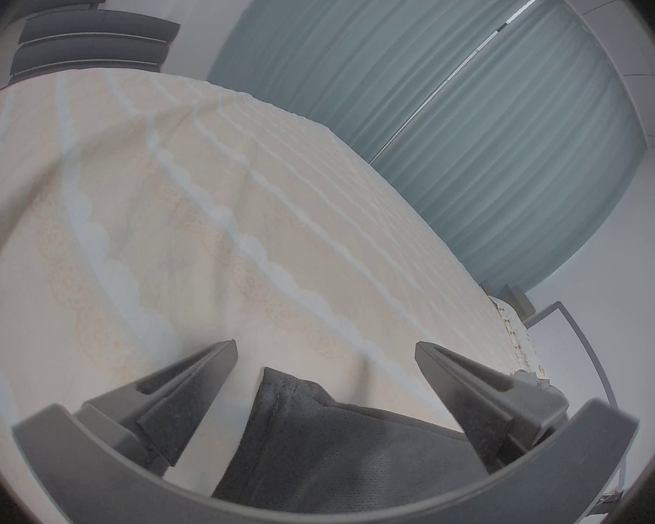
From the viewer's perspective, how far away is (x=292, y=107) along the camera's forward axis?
1.155m

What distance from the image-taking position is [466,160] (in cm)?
99.0

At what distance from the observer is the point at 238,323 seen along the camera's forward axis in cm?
8.9

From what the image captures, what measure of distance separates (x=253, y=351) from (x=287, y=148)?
310mm

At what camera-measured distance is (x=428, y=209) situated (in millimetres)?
1220

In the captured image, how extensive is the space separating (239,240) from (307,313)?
0.213ft

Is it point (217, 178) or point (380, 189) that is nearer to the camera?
point (217, 178)

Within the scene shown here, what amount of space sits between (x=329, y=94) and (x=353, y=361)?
4.934 ft

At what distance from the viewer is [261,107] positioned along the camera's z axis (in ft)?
1.291

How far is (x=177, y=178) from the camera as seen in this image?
0.111 m

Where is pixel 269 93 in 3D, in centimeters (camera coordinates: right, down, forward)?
(-44.5, -129.6, 114.9)

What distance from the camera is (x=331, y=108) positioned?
1.089 metres

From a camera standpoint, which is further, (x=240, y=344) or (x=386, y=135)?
(x=386, y=135)

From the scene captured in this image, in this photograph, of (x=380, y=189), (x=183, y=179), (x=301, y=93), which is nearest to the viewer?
(x=183, y=179)

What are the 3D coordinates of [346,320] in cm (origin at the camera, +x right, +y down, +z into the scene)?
(1.4, 4.2, 13.9)

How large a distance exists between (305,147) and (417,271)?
1.084 ft

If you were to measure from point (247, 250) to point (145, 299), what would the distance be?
6.6cm

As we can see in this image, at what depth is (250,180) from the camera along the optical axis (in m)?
0.168

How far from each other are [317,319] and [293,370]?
3.8 cm

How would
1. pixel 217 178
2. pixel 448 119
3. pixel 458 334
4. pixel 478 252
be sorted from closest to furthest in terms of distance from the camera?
pixel 217 178
pixel 458 334
pixel 448 119
pixel 478 252

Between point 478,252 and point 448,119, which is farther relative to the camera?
point 478,252

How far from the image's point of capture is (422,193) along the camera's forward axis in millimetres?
1185

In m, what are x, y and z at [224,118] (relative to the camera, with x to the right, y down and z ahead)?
(-0.152, -0.209, 0.220)
